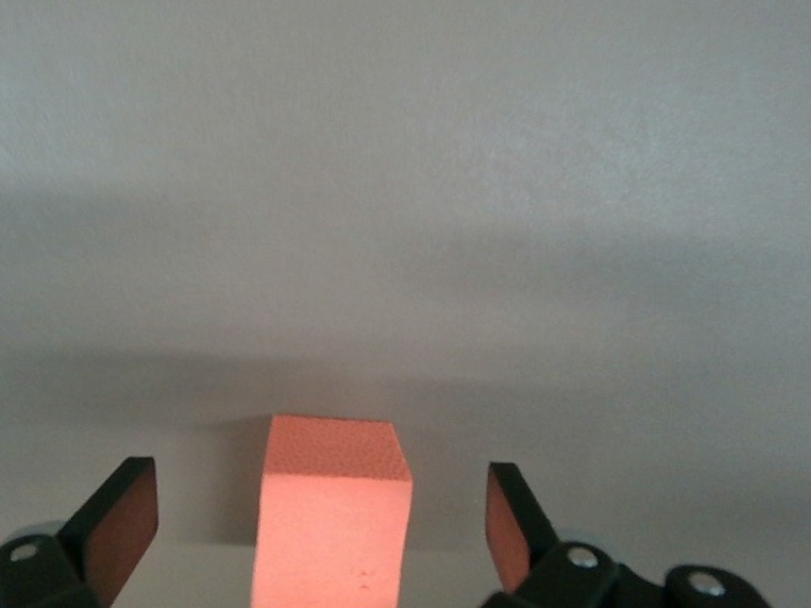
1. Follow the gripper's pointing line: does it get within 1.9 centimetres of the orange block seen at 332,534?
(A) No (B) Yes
(A)
